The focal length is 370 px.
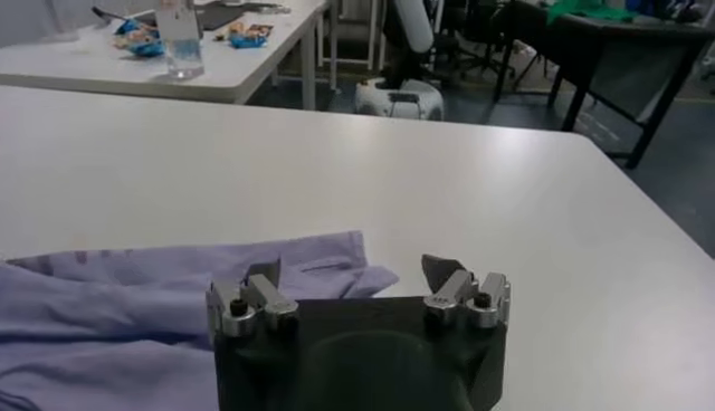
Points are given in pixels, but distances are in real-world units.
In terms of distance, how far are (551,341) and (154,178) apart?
0.436 meters

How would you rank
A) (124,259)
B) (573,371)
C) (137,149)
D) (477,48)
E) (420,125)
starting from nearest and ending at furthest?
(573,371), (124,259), (137,149), (420,125), (477,48)

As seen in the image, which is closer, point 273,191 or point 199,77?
point 273,191

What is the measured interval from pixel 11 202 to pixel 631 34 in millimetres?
2356

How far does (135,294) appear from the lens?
0.273 m

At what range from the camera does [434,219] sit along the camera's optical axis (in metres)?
0.394

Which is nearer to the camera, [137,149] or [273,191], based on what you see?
[273,191]

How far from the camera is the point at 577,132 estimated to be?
263.4 centimetres

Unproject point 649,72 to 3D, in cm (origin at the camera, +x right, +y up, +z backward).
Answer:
(161.7, 77.2, -205.9)

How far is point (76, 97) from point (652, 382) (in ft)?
2.707

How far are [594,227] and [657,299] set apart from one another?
0.100 meters

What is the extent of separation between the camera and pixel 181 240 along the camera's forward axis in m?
0.348

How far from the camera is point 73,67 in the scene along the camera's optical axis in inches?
29.36

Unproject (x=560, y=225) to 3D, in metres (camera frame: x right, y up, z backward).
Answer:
(0.215, -0.017, -0.398)

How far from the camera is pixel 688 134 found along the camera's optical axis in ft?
9.064

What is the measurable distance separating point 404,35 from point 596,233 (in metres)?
2.068

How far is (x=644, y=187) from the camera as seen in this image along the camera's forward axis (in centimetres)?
209.0

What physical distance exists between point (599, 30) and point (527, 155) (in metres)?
1.754

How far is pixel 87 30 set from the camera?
1033 millimetres

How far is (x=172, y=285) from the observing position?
0.962ft

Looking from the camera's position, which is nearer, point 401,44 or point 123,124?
point 123,124

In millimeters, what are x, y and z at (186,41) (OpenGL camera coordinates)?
(-333, 318, -697)

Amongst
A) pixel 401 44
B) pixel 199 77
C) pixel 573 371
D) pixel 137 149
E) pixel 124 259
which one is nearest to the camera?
pixel 573 371
